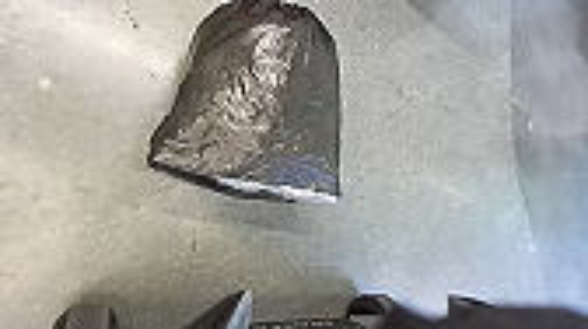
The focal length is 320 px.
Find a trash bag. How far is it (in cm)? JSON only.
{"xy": [246, 138], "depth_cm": 47.8}
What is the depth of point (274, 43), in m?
0.494
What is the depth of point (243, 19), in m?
0.488
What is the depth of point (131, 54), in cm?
58.2
